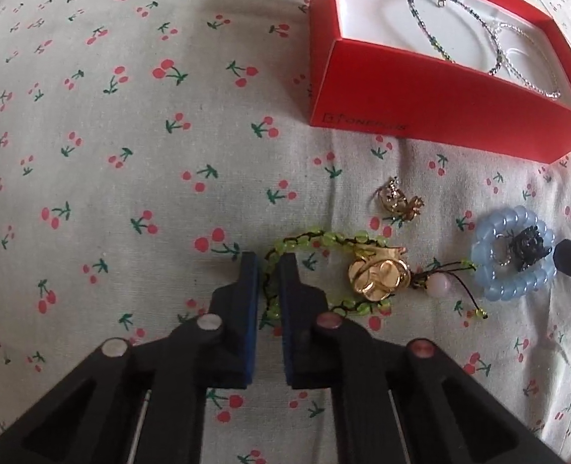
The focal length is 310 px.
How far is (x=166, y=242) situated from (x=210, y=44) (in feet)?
0.330

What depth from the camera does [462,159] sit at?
139 mm

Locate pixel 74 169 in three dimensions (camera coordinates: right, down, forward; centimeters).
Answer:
(-10.0, -2.6, 11.8)

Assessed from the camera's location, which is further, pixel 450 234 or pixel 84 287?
pixel 450 234

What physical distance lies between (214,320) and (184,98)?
0.327 ft

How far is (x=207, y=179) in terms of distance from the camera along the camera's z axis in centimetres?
12.4

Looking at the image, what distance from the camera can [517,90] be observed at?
8.9cm

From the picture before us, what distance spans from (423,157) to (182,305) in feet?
0.429

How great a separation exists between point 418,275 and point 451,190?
4.7 centimetres

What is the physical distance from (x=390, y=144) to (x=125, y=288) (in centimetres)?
13.9

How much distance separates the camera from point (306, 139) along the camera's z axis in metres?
0.133

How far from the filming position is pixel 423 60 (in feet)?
0.280

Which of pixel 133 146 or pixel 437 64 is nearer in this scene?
pixel 437 64

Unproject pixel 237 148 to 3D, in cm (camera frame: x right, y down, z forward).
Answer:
(-2.0, -3.5, 12.6)

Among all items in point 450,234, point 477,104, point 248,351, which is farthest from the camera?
point 450,234

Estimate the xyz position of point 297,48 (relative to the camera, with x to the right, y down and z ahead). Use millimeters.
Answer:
(8, -94, 138)

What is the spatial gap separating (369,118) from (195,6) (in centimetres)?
11.7

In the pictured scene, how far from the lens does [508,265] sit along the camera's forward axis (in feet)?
0.444

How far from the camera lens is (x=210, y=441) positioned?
10.6 centimetres

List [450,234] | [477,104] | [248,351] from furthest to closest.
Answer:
[450,234] → [477,104] → [248,351]

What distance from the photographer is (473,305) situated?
13.0 cm

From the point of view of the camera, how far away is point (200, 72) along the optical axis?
12.7 centimetres
